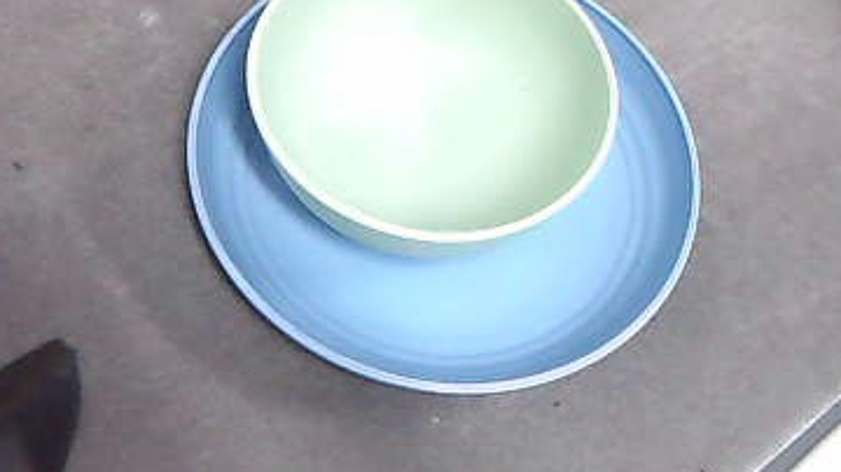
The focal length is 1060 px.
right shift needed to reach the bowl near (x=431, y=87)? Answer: No.
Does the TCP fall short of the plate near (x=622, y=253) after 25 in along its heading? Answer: No.
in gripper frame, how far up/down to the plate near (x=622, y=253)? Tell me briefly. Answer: You'd move 5 in down.
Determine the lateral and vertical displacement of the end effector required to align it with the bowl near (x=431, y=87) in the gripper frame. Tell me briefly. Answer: It's 1 in left and 3 in down.
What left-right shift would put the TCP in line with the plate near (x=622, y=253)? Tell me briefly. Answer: For the plate near (x=622, y=253): 2 in right.
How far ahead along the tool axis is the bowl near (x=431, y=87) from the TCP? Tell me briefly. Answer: That'd be 13 in.
